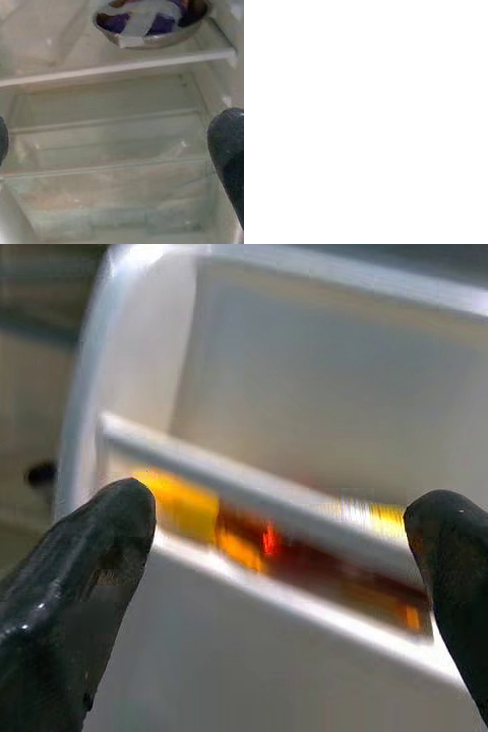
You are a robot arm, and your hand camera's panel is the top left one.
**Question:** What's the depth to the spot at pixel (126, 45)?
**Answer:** Approx. 425 millimeters.

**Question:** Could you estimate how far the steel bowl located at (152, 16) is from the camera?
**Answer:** Approx. 448 millimeters.

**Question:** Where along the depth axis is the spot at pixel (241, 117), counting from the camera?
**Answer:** Approx. 96 millimeters.

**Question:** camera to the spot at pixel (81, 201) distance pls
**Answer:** Approx. 617 millimeters.

